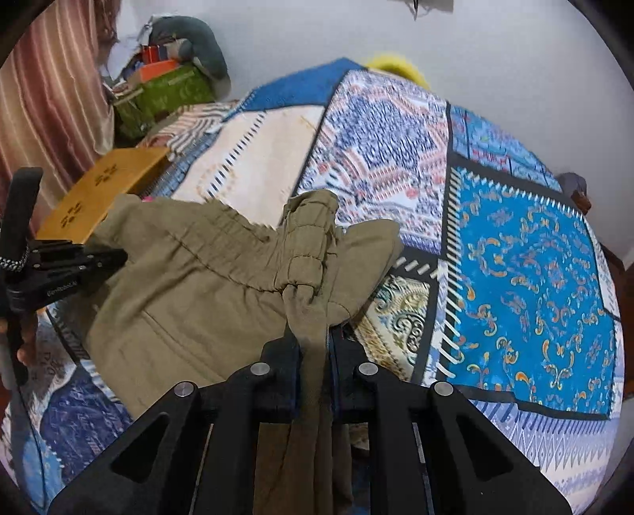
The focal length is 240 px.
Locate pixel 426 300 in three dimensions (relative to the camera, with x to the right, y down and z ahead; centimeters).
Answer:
(7.9, 2.5, 15.0)

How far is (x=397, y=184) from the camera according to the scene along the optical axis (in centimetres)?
24.2

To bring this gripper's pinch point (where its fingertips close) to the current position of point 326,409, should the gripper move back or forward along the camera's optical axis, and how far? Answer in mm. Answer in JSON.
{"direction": "back", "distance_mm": 39}

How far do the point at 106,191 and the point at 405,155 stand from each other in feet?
1.877

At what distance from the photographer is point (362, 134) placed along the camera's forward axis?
0.259 metres

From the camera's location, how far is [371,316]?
155mm

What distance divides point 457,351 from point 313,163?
0.235 m

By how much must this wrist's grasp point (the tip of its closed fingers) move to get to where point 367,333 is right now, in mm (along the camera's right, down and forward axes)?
(36, 8, 19)

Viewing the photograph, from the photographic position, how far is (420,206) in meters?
0.227

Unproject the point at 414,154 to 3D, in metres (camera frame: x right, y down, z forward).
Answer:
(0.125, -0.129, 0.251)

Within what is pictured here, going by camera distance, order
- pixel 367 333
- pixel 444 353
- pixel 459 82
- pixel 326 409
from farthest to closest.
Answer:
pixel 459 82 → pixel 367 333 → pixel 444 353 → pixel 326 409

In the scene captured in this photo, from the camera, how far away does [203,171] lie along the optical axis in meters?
0.292

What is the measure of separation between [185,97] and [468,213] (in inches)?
55.62

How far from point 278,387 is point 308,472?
4.6 centimetres

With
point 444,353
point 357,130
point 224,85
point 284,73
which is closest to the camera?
point 444,353

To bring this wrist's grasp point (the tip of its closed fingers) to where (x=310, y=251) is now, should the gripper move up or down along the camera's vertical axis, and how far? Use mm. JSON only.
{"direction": "up", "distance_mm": 43}

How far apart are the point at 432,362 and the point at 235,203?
0.824 ft

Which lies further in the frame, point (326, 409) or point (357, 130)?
point (357, 130)

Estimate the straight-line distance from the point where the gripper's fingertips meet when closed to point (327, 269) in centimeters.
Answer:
3.4

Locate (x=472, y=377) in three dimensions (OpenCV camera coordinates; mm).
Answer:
(93, 65, 105)

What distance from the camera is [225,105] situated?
2.019 ft

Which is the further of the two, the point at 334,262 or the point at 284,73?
the point at 284,73

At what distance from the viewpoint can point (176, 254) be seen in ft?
0.585

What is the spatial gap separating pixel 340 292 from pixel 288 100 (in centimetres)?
32.7

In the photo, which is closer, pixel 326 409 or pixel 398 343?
pixel 326 409

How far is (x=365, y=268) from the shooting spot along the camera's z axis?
0.132 meters

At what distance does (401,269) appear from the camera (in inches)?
6.78
